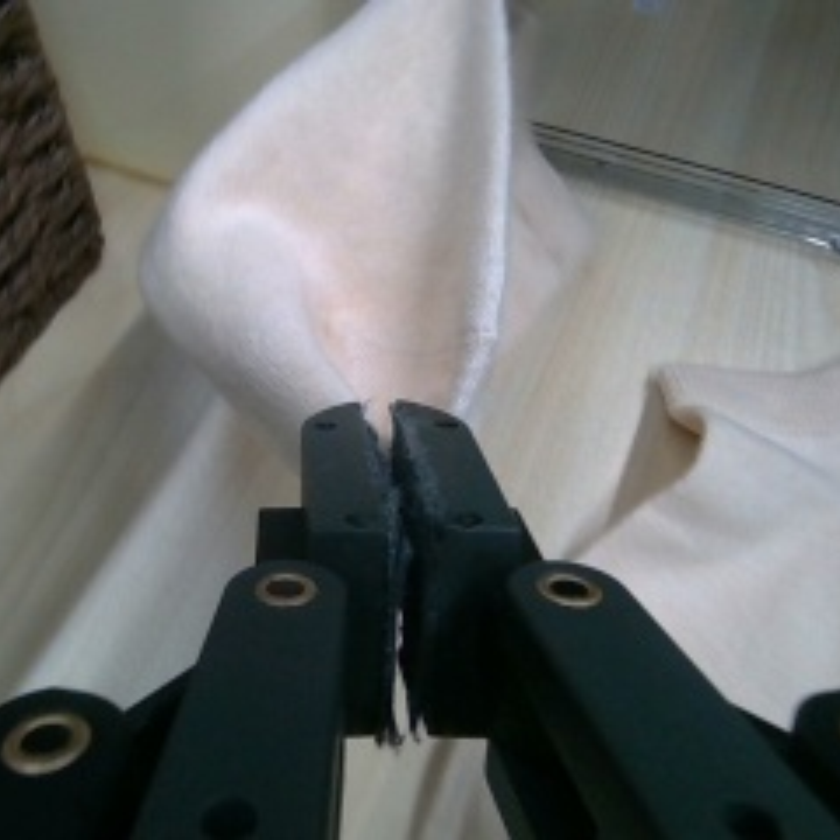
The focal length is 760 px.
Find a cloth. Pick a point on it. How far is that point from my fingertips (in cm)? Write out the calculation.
Where the fingertips would meet: at (375, 471), depth ~ 11.4 cm
Cloth: at (369, 236), depth ~ 12.1 cm
Forward = object depth - fingertip depth = 12.1 - 11.4 = 0.7 cm
Right of the fingertips ~ 0.0 cm
Down from the fingertips ~ -3.7 cm
Total distance = sqrt(forward**2 + right**2 + down**2) = sqrt(0.7**2 + 0.0**2 + (-3.7)**2) = 3.8 cm
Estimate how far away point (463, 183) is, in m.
0.114
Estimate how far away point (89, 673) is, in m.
0.156
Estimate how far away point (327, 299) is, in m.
0.120
